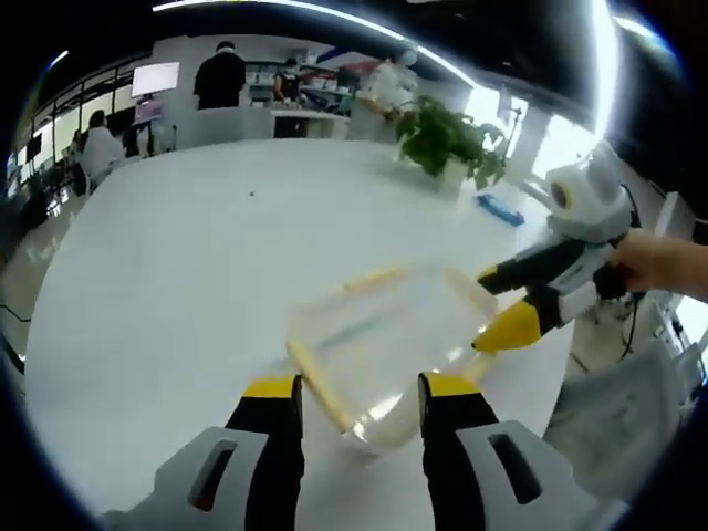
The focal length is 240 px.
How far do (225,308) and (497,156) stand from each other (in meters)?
0.815

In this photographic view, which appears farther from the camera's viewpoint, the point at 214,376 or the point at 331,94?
the point at 331,94

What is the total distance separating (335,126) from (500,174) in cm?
245.1

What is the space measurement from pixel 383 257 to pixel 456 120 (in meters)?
0.534

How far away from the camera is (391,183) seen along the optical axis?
24.53 inches

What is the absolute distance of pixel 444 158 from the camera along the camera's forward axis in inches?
24.12

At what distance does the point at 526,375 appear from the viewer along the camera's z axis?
213 millimetres

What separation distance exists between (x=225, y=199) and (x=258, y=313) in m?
0.286

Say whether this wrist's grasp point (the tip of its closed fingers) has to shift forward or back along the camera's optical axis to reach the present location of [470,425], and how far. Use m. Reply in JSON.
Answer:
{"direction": "back", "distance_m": 0.063}

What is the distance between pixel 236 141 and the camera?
77.7 cm

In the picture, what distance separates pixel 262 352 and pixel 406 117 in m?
0.725

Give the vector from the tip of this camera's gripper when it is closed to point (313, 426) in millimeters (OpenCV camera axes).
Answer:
(-34, 73, 24)

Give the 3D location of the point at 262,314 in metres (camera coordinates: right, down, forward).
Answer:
(-0.099, 0.048, 0.219)

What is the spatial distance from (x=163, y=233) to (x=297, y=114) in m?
2.785

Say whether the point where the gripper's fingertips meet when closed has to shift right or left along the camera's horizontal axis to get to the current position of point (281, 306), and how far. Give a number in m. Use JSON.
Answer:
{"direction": "left", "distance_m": 0.080}

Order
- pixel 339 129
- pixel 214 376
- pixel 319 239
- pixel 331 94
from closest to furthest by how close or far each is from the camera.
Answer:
pixel 214 376
pixel 319 239
pixel 339 129
pixel 331 94

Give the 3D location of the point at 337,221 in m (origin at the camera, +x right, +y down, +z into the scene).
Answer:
(-0.038, -0.076, 0.390)

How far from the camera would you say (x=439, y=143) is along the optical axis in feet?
1.929

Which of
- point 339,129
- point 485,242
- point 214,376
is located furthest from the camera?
point 339,129

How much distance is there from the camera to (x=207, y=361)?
16.4 cm

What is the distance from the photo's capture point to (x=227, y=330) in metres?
0.194

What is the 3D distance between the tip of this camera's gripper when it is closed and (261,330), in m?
0.124

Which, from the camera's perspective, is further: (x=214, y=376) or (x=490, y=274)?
(x=490, y=274)

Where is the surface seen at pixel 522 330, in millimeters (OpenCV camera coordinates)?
(108, 42, 125)

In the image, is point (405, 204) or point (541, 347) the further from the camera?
point (405, 204)

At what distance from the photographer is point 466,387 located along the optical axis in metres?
0.089

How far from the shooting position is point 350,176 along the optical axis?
601 millimetres
